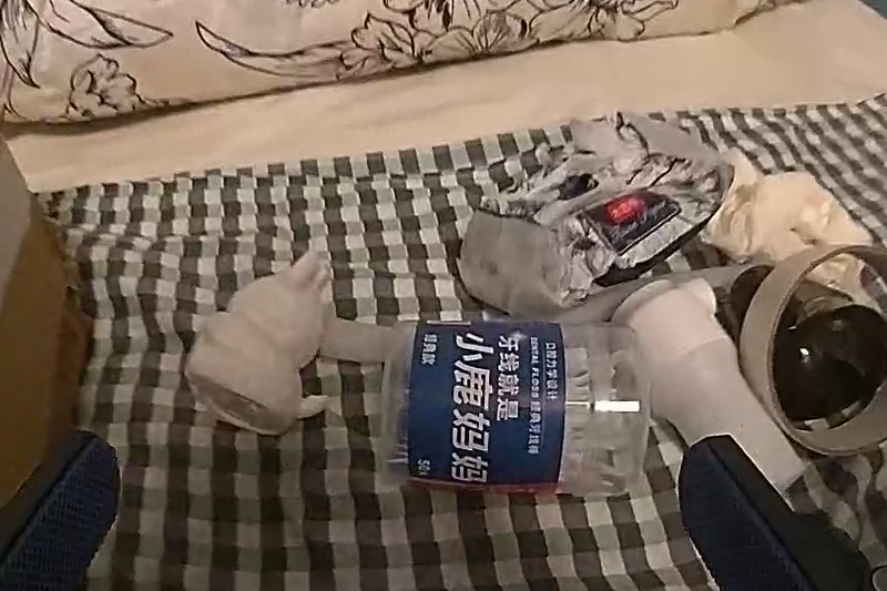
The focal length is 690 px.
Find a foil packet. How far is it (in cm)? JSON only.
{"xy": [602, 217], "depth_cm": 26.9}
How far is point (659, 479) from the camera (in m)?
0.239
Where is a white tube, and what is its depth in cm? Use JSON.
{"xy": [713, 373], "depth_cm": 23.5}
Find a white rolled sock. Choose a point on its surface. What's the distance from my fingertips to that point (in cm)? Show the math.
Where the fingertips would meet: at (394, 424), depth ≈ 13.1 cm
White rolled sock: at (264, 345), depth ≈ 25.1 cm
Ahead = object depth - fingertip depth = 25.1 - 13.1 = 12.0 cm
Right of the fingertips ≈ -4.9 cm
Down from the fingertips ≈ 0.3 cm
Total distance = √(ahead² + right² + down²) = √(12.0² + (-4.9)² + 0.3²) = 13.0 cm
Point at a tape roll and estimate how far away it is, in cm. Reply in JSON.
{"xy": [835, 350], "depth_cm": 23.9}
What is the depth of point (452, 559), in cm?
22.2
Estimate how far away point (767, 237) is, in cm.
27.8
